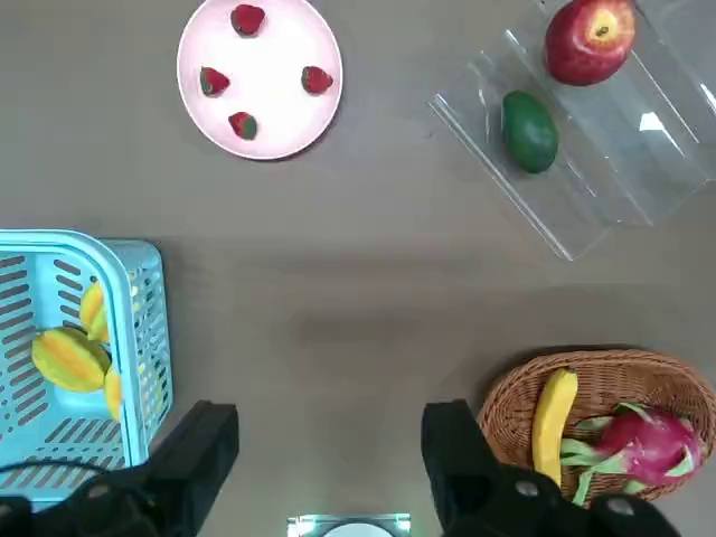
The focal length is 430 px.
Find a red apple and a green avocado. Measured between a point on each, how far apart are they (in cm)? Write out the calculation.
Red apple: at (590, 33), depth ≈ 39.3 cm
Green avocado: at (530, 137), depth ≈ 48.5 cm
Offset across the image ≈ 7.0 cm
Depth offset = 48.5 − 39.3 = 9.2 cm
Distance = √(offset across the image² + depth offset²) = √(7.0² + 9.2²) = 11.6 cm
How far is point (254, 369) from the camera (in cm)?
63.1
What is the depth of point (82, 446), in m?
0.558
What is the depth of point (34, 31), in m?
0.520
